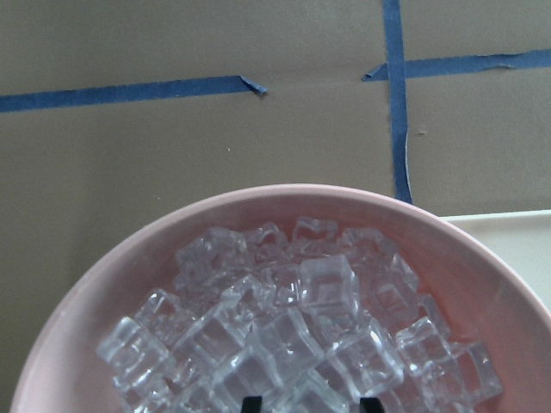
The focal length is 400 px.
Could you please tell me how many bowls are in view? There is one bowl in view.
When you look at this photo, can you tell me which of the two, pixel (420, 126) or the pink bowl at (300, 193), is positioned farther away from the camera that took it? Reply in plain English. In terms of distance to the camera, between pixel (420, 126) and the pink bowl at (300, 193) the larger belongs to pixel (420, 126).
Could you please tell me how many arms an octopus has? An octopus has eight arms.
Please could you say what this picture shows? The picture shows a pink bowl of clear cubes on a brownish-grey surface with blue tape lines.
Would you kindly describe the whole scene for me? A round pink bowl filled with clear, ice-like cubes takes up the lower part of the view. It rests on a brownish-grey surface marked with strips of blue tape, and part of a flat white object shows at the right. Two dark tips, likely from the gripper, are just visible at the bottom edge.
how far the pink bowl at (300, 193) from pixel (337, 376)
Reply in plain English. In the real scene, the pink bowl at (300, 193) and pixel (337, 376) are separated by 8 centimeters, point to point.
